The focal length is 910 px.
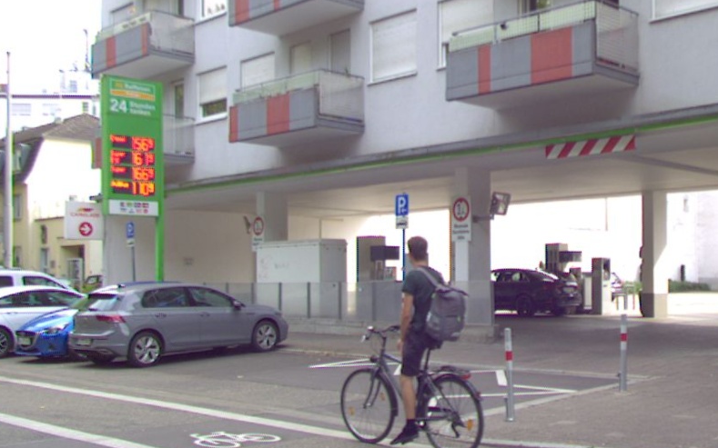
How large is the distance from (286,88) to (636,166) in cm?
834

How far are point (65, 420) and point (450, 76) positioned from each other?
37.2 ft

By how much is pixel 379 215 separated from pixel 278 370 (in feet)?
61.5

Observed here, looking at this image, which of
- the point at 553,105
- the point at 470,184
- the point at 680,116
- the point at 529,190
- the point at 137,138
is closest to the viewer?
the point at 680,116

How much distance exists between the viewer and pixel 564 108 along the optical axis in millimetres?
16891

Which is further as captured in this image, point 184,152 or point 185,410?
point 184,152

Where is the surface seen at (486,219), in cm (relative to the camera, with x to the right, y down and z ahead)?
(283, -11, 1995)

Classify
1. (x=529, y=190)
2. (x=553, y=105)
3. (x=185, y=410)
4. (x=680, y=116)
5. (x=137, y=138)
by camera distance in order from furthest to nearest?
(x=529, y=190) > (x=137, y=138) > (x=553, y=105) > (x=680, y=116) > (x=185, y=410)

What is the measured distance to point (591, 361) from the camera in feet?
48.1

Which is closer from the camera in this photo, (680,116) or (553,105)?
(680,116)

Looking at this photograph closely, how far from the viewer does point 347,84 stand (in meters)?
21.6

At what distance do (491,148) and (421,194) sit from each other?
8547 mm

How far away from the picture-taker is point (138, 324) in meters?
16.9

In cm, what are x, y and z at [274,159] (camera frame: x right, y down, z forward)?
(-213, -162, 2405)

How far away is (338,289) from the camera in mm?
21970

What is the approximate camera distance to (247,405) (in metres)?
11.5

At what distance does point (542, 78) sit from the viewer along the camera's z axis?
15.5 meters

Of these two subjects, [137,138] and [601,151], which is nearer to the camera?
[601,151]

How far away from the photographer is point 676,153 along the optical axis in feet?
58.0

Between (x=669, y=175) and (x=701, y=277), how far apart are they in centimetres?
3986

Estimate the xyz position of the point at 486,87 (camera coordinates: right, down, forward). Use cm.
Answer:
(234, -242, 1653)

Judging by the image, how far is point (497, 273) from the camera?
1984cm

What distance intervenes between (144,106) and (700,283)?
4474cm
